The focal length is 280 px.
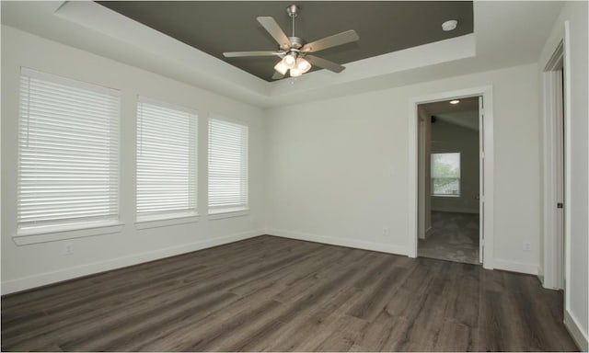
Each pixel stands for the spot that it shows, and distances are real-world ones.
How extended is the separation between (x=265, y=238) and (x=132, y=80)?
3.55m

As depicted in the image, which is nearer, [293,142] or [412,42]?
[412,42]

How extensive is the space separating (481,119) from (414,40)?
1467 mm

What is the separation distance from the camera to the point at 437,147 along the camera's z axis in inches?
421

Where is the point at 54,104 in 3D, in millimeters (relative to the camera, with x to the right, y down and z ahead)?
(-2736, -824, 3160)

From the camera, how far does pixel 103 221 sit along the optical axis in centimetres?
358

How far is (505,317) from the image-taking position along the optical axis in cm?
240

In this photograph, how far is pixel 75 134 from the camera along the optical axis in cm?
330

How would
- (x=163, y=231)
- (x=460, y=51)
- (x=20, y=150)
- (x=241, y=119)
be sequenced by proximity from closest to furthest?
(x=20, y=150) → (x=460, y=51) → (x=163, y=231) → (x=241, y=119)

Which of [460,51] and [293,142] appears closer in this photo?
[460,51]

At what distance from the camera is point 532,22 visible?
2.60m

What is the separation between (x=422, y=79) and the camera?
4.14 meters

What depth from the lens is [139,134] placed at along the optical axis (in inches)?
154

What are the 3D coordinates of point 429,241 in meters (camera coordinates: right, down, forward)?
(2.63, 1.27, 5.41)

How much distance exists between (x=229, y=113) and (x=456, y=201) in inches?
358

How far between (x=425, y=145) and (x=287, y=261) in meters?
4.02

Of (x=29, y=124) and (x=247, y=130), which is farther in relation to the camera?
(x=247, y=130)

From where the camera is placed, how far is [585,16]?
1.86m

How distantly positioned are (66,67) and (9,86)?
580 mm

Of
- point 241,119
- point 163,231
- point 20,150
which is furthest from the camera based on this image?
point 241,119

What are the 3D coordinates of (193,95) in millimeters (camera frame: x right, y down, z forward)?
(-1676, -1354, 4605)

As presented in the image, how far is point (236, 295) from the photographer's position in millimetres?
2832

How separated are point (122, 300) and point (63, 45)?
2.92 metres
